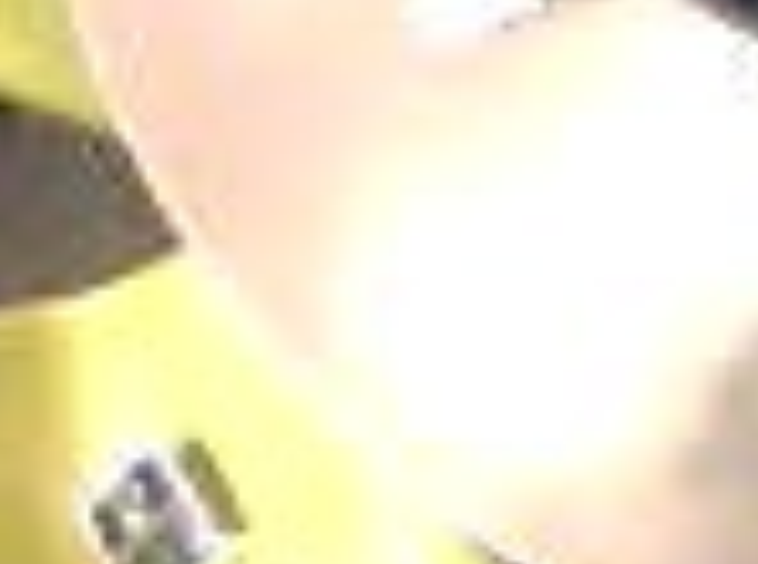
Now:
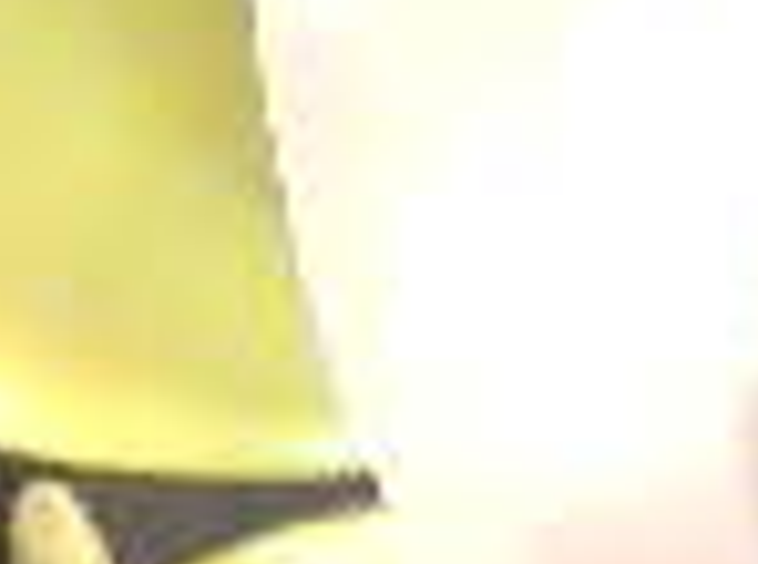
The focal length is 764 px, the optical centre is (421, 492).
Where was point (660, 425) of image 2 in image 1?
out of view
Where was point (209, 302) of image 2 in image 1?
out of view
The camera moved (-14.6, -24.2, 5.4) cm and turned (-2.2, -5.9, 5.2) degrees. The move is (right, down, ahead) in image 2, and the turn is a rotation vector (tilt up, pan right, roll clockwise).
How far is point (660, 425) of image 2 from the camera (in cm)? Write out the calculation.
Same point in image 1: out of view, so can't triangulate
Depth by eye ≈ 18.3 cm
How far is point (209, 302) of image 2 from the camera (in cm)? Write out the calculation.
Same point in image 1: out of view, so can't triangulate
Depth by eye ≈ 35.3 cm
